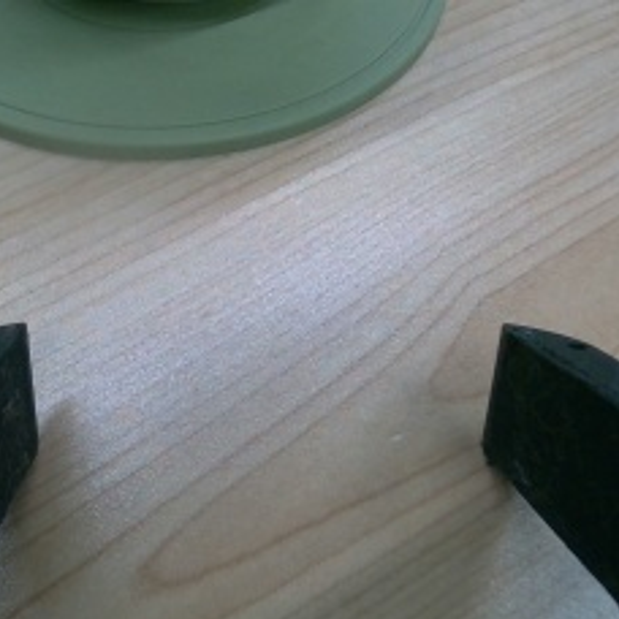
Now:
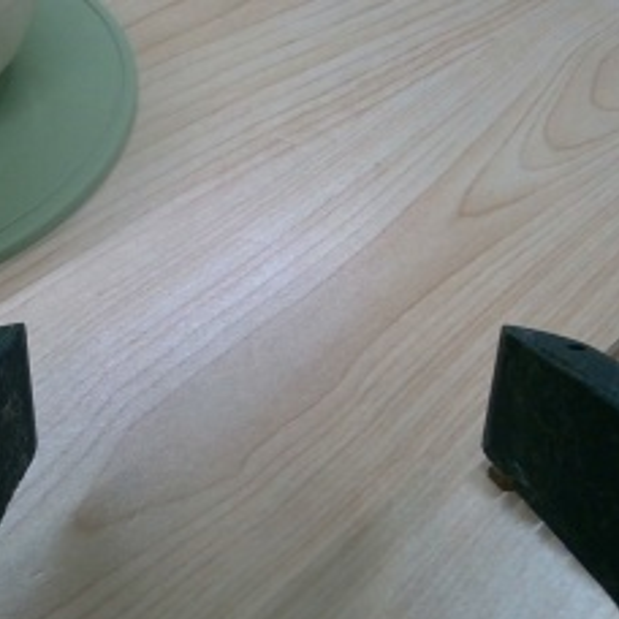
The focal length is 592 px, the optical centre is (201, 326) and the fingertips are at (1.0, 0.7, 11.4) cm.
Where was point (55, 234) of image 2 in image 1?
[372, 105]
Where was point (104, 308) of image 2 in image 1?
[426, 185]
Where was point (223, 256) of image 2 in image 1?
[563, 144]
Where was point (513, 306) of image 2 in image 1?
out of view
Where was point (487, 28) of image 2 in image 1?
out of view
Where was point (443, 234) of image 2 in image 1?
out of view
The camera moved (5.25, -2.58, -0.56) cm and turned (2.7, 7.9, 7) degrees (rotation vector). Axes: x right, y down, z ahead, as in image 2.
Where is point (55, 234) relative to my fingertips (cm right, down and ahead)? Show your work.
Match in image 1: (372, 105)
Lens distortion: small
Corrected for the turn = (372, 105) rotated by (-2.7, -7.9, -7) degrees = (260, 128)
Disparity in x = 260 − 55 = 205 px
Pixels from centre = 260 − 201 = 59 px
Depth = (focal length × move right − pixels from centre × move ahead) / disparity = (592 × 5.25 − 59 × (-0.56)) / 205 = (3108 − (-33.04)) / 205 = 3141.04 / 205 = 15.3 cm
Right of the camera = (x − centre x) × depth / focal length = (55 − 201) × 15.3 / 592 = -3.8 cm
Down from the camera = (y − centre y) × depth / focal length = (234 − 326) × 15.3 / 592 = -2.4 cm
Offset = (right, down, depth) − fingertips = (-3.8, -2.4, 15.3) − (1.0, 0.7, 11.4) = (-4.8, -3.1, 3.9) cm
Between the fingers? no
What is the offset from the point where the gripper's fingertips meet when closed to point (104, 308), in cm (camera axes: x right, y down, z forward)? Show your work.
Match in image 1: (426, 185)
Lens distortion: small
Corrected for the turn = (426, 185) rotated by (-2.7, -7.9, -7) degrees = (319, 199)
Disparity in x = 319 − 104 = 215 px
Pixels from centre = 319 − 201 = 118 px
Depth = (focal length × move right − pixels from centre × move ahead) / disparity = (592 × 5.25 − 118 × (-0.56)) / 215 = (3108 − (-66.08)) / 215 = 3174.08 / 215 = 14.8 cm
Right of the camera = (x − centre x) × depth / focal length = (104 − 201) × 14.8 / 592 = -2.4 cm
Down from the camera = (y − centre y) × depth / focal length = (308 − 326) × 14.8 / 592 = -0.5 cm
Offset = (right, down, depth) − fingertips = (-2.4, -0.5, 14.8) − (1.0, 0.7, 11.4) = (-3.4, -1.2, 3.4) cm
Between the fingers? no
